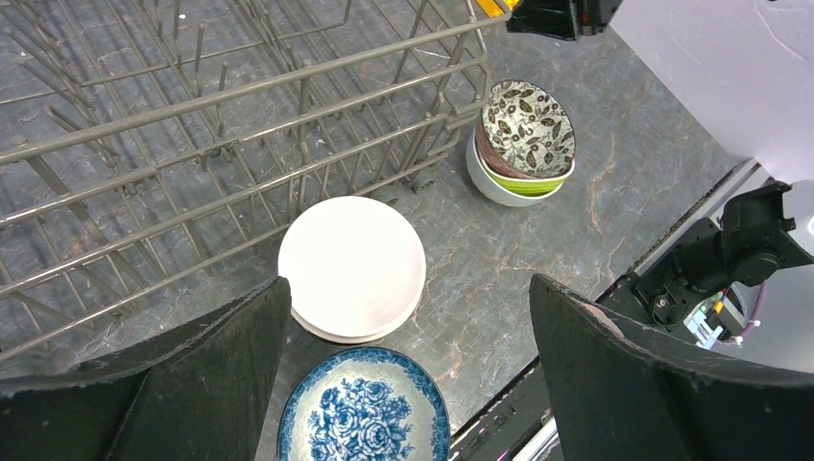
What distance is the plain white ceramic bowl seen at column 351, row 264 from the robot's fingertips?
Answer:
Distance is 17.3 cm.
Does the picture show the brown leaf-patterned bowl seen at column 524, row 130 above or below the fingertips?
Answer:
In the picture, the brown leaf-patterned bowl seen at column 524, row 130 is above the fingertips.
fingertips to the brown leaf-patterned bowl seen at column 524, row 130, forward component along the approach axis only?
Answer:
I'd say 32.0 cm.
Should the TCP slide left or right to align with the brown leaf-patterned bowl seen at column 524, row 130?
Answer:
That's right.
